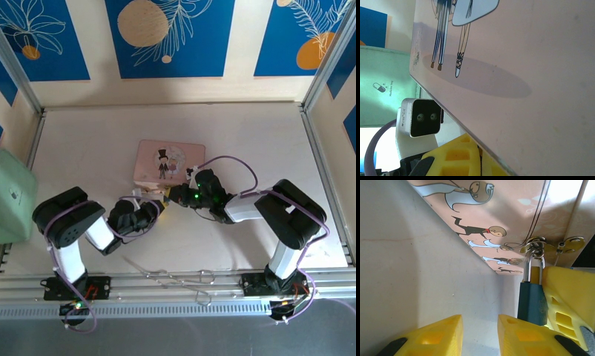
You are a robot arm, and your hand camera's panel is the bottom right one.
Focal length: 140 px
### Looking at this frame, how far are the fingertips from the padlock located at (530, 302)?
Approx. 0.035 m.

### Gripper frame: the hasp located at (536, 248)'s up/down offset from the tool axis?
0.044 m up.

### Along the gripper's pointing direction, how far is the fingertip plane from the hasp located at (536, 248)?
Approx. 0.017 m.

